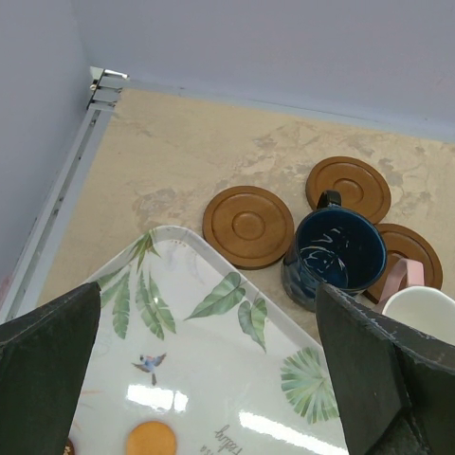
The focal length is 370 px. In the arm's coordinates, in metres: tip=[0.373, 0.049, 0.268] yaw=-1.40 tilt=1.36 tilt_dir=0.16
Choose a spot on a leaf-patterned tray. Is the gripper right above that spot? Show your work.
Leaf-patterned tray: pixel (196, 354)
Where the gripper would land: (200, 378)
Gap right in the image ≈ -0.004 m
Gap up in the image ≈ 0.022 m
Image right, in the arm's axes = (cos(yaw), sin(yaw)) = (cos(-1.40), sin(-1.40)) = (0.170, -0.985)
Image up, in the arm's axes = (-sin(yaw), cos(yaw)) = (0.985, 0.170)
Move = gap right × image right + gap up × image up = -0.004 × (0.170, -0.985) + 0.022 × (0.985, 0.170) = (0.021, 0.008) m
Goal = tip + move = (0.373, 0.049) + (0.021, 0.008) = (0.394, 0.057) m
Length of the move = √(0.021² + 0.008²) = 0.022 m
Lined up (within 0.02 m)? 0.022 ≥ 0.02, so no
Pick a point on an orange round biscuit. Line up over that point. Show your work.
Orange round biscuit: pixel (152, 438)
Where the gripper would land: (200, 378)
Gap right in the image ≈ -0.041 m
Gap up in the image ≈ -0.052 m
Image right, in the arm's axes = (cos(yaw), sin(yaw)) = (cos(-1.40), sin(-1.40)) = (0.170, -0.985)
Image up, in the arm's axes = (-sin(yaw), cos(yaw)) = (0.985, 0.170)
Move = gap right × image right + gap up × image up = -0.041 × (0.170, -0.985) + (-0.052) × (0.985, 0.170) = (-0.058, 0.032) m
Goal = tip + move = (0.373, 0.049) + (-0.058, 0.032) = (0.315, 0.081) m
Length of the move = √((-0.058)² + 0.032²) = 0.066 m
Lined up already (within 0.02 m)? 0.066 ≥ 0.02, so no
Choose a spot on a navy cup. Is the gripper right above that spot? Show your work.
Navy cup: pixel (337, 250)
Where the gripper would land: (200, 378)
Gap right in the image ≈ 0.146 m
Gap up in the image ≈ 0.129 m
Image right, in the arm's axes = (cos(yaw), sin(yaw)) = (cos(-1.40), sin(-1.40)) = (0.170, -0.985)
Image up, in the arm's axes = (-sin(yaw), cos(yaw)) = (0.985, 0.170)
Move = gap right × image right + gap up × image up = 0.146 × (0.170, -0.985) + 0.129 × (0.985, 0.170) = (0.152, -0.122) m
Goal = tip + move = (0.373, 0.049) + (0.152, -0.122) = (0.525, -0.073) m
Length of the move = √(0.152² + (-0.122)²) = 0.195 m
Lined up (within 0.02 m)? 0.195 ≥ 0.02, so no
